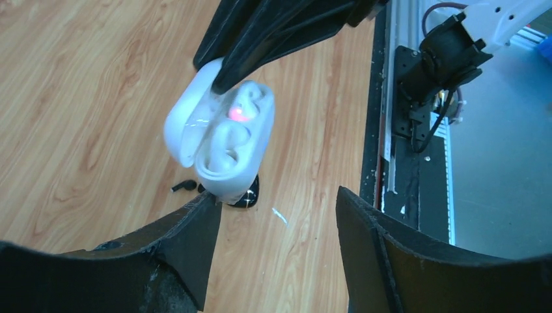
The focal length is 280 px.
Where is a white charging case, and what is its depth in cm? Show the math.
Location: (198, 114)
Edge pixels: (180, 98), (262, 156)
Size in pixels = sqrt((262 - 180)^2 + (156 - 98)^2) = 100 px
True size: about 4.6 cm
Depth = focal length * true size / size in pixels = 280 * 4.6 / 100 = 12.9 cm
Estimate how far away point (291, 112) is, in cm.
44.1
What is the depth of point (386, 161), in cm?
45.6
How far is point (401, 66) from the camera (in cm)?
52.7
